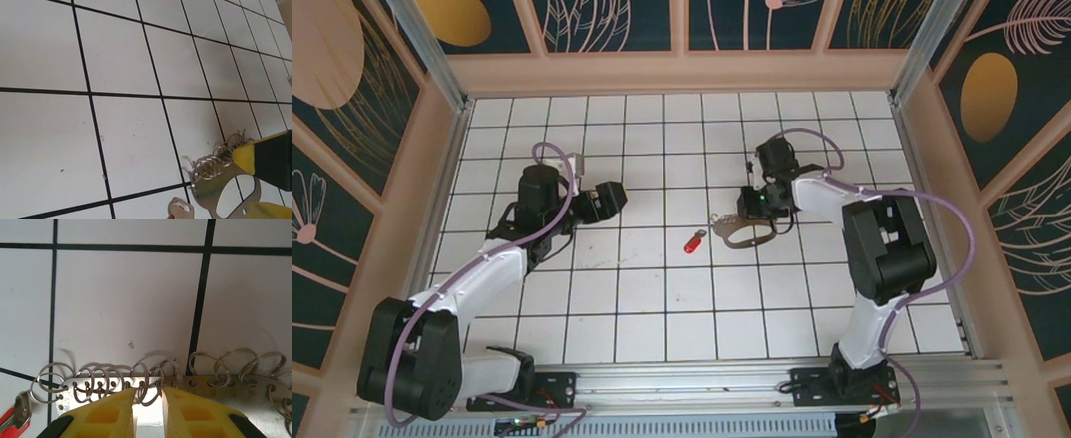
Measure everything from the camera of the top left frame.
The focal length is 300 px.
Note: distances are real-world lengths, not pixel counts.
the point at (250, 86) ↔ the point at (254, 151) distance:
201 millimetres.
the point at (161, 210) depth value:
297 millimetres.
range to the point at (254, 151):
341 millimetres.
